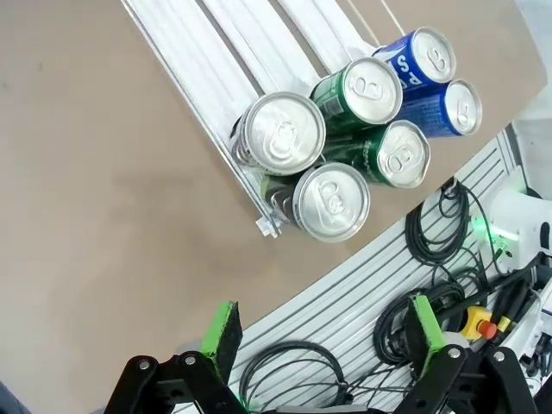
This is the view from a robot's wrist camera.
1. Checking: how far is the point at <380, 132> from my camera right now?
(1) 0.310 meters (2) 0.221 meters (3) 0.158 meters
(2) 0.221 meters
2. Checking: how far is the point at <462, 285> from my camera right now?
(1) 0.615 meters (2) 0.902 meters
(1) 0.615 meters
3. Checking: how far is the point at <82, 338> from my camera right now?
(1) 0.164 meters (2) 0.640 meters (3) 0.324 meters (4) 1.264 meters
(3) 0.324 meters
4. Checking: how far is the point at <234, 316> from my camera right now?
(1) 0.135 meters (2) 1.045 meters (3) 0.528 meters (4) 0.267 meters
(1) 0.135 meters
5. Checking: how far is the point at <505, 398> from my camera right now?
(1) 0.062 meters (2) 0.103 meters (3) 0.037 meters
(1) 0.062 meters
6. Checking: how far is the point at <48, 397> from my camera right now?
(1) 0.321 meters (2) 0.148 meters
(1) 0.321 meters
